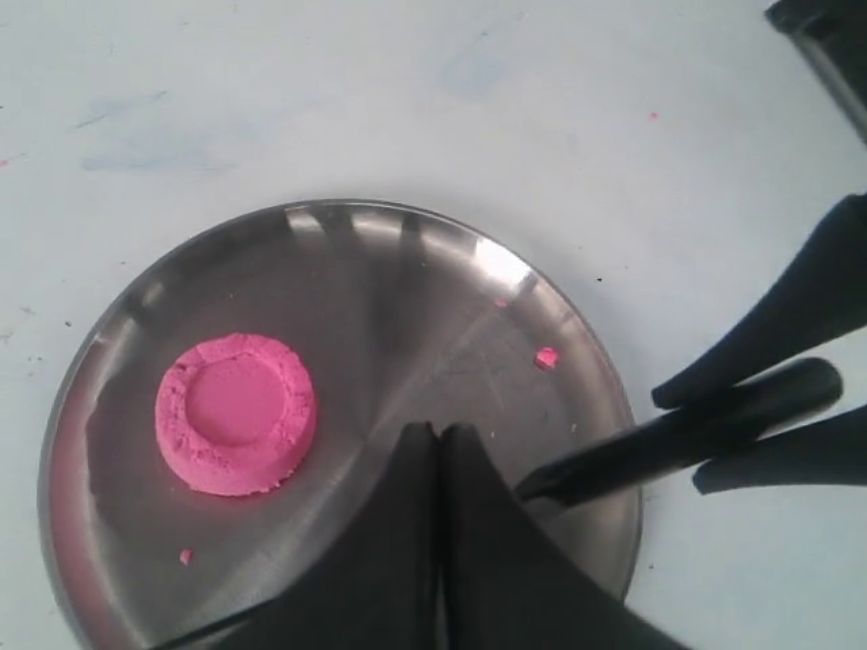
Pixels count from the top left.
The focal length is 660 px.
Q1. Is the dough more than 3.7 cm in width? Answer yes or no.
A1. yes

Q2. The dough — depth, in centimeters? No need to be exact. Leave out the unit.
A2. 28

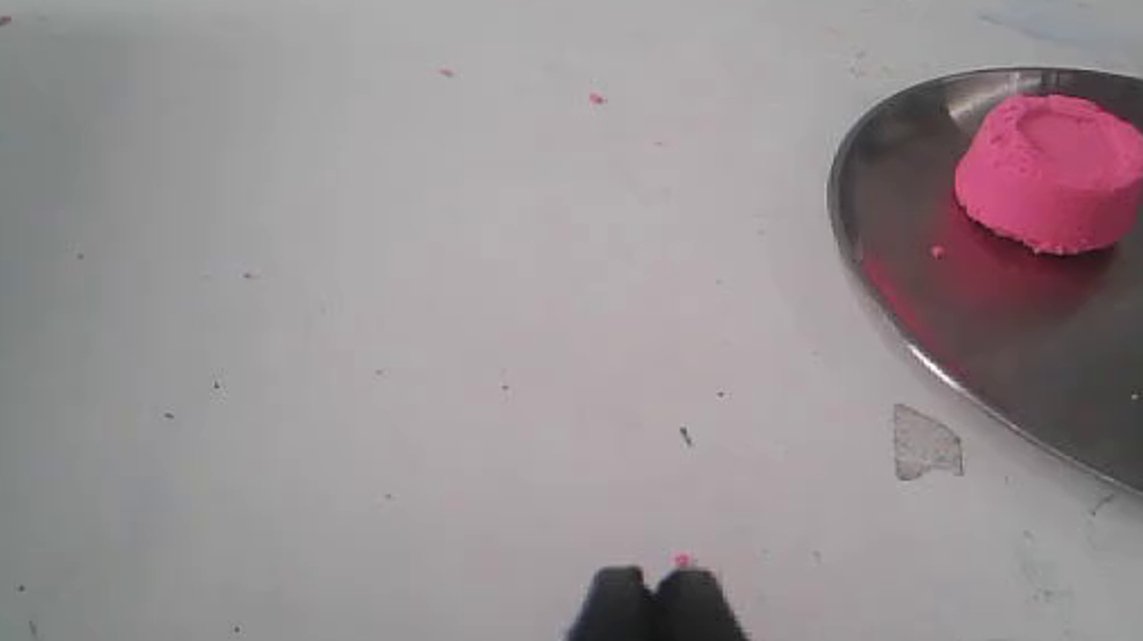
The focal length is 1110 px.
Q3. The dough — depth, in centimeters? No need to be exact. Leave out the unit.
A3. 40

